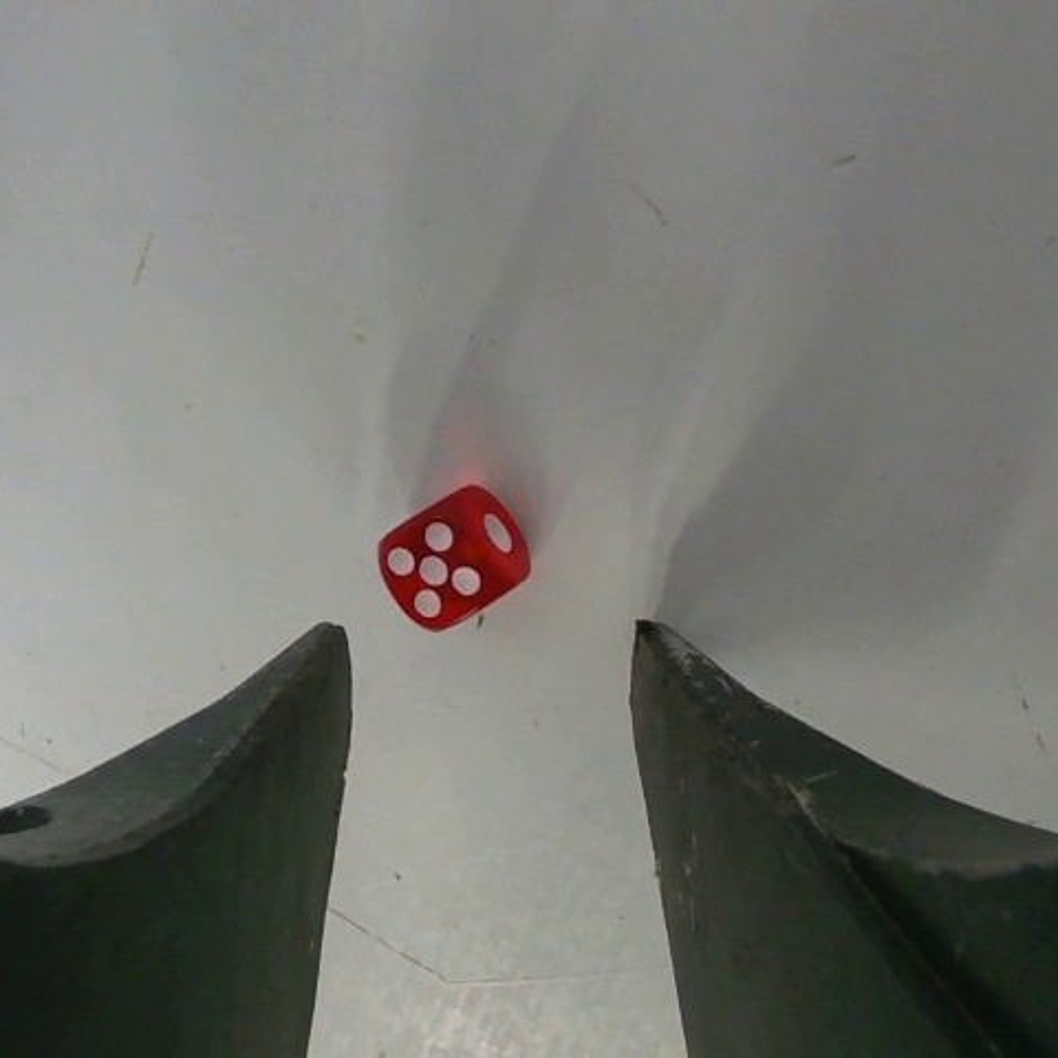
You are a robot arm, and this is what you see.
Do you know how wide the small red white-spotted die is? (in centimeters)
2.3

